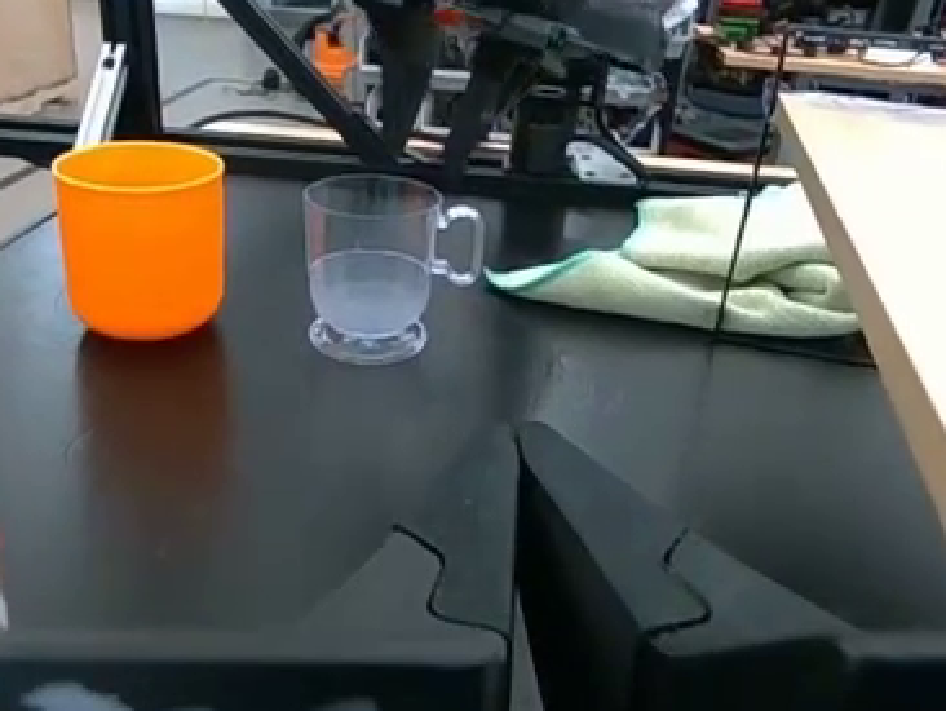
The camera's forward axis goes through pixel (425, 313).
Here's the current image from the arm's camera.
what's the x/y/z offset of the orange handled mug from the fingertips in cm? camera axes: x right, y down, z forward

(-15.7, -4.8, 31.3)

